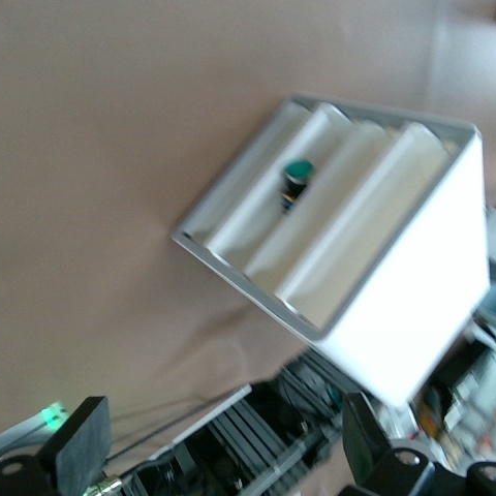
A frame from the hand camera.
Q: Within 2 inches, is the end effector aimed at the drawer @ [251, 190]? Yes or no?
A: no
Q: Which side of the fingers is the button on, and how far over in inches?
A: right 2.7
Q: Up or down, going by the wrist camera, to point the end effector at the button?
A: up
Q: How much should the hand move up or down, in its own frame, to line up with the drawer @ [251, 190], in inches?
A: up 4.4
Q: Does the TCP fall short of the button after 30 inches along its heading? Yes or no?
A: no
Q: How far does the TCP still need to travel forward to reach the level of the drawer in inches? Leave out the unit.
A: 14.5
